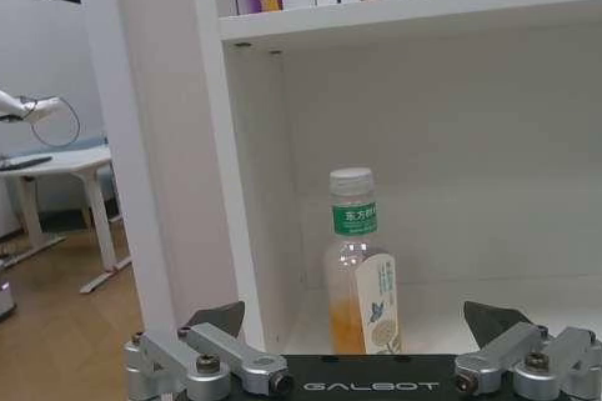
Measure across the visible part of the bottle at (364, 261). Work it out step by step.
Actual size ≈ 6.8 cm
Opposite edges: (323, 264), (394, 259)
Apparent size = √((394 − 323)² + (264 − 259)²) = 71 px
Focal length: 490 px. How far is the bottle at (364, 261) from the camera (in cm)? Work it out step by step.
Depth = focal length × actual size / apparent size = 490 × 6.8 / 71 = 46.9 cm
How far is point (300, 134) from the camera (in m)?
0.66
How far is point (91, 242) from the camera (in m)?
3.67
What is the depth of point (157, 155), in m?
0.70
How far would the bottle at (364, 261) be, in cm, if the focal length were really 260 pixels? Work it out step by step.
Depth = focal length × actual size / apparent size = 260 × 6.8 / 71 = 24.9 cm
